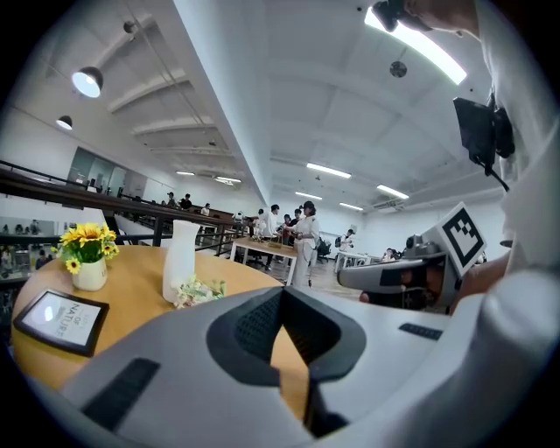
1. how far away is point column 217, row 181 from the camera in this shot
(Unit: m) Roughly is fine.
about 5.24 metres
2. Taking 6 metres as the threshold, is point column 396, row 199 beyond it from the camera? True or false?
false
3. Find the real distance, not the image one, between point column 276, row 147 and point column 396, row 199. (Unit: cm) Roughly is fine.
about 456 centimetres
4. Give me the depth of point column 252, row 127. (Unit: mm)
about 1876 millimetres
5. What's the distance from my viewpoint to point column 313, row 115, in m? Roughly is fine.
about 2.18 metres
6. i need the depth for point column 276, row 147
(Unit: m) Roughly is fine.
about 3.43 metres
